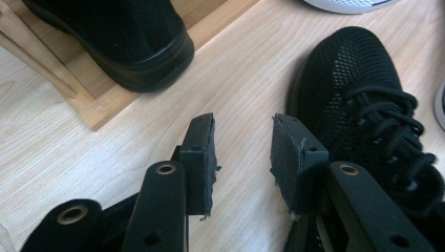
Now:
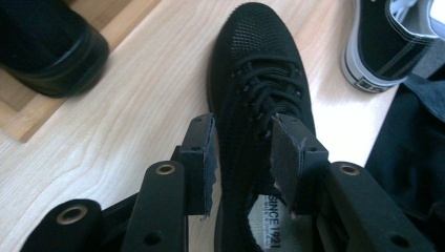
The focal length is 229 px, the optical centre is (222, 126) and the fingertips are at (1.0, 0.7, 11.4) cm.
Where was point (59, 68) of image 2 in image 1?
[151, 63]
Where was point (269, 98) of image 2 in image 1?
[387, 136]
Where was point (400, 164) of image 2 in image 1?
out of view
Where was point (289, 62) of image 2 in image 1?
[406, 99]
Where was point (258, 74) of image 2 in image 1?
[376, 107]
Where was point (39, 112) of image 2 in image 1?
[115, 103]
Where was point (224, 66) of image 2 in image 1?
[321, 90]
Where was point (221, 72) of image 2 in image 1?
[318, 97]
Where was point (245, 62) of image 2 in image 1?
[358, 92]
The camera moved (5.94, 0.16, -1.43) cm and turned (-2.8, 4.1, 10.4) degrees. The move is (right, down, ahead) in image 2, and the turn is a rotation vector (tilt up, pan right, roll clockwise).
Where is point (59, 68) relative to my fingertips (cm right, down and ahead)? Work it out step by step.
Match in image 1: (151, 63)
Lens distortion: small
With the camera's turn undone = (151, 63) rotated by (2.8, -4.1, -10.4) degrees = (120, 65)
Shift in x = 120 - 59 = 61 px
Pixels from centre = 120 - 222 = -102 px
Depth = (focal length * move right - pixels from centre * move ahead) / shift = (229 * 5.94 - (-102) * (-1.43)) / 61 = (1360.26 - 145.86) / 61 = 1214.4 / 61 = 19.9 cm
Right of the camera ~ -14.4 cm
Down from the camera ~ -5.0 cm
Offset = (right, down, depth) - fingertips = (-14.4, -5.0, 19.9) - (1.0, 0.7, 11.4) = (-15.4, -5.7, 8.5) cm
Between the fingers? no
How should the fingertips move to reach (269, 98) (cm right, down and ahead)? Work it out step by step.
Match in image 1: (387, 136)
Lens distortion: small
With the camera's turn undone = (387, 136) rotated by (2.8, -4.1, -10.4) degrees = (362, 97)
Shift in x = 362 - 269 = 93 px
Pixels from centre = 362 - 222 = 140 px
Depth = (focal length * move right - pixels from centre * move ahead) / shift = (229 * 5.94 - 140 * (-1.43)) / 93 = (1360.26 - (-200.2)) / 93 = 1560.46 / 93 = 16.8 cm
Right of the camera = (x - centre x) * depth / focal length = (269 - 222) * 16.8 / 229 = 3.4 cm
Down from the camera = (y - centre y) * depth / focal length = (98 - 126) * 16.8 / 229 = -2.1 cm
Offset = (right, down, depth) - fingertips = (3.4, -2.1, 16.8) - (1.0, 0.7, 11.4) = (2.4, -2.8, 5.4) cm
Between the fingers? no
